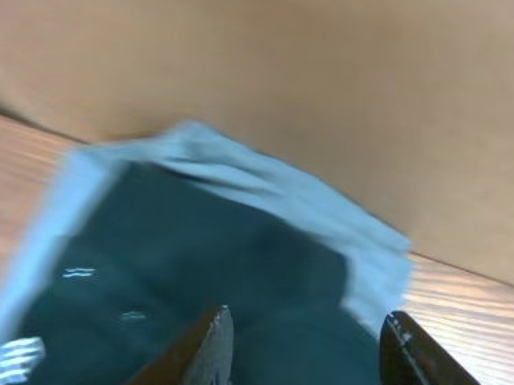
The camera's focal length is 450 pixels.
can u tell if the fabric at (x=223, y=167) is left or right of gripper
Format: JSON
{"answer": "left"}
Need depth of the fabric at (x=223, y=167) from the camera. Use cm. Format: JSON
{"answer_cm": 31.9}
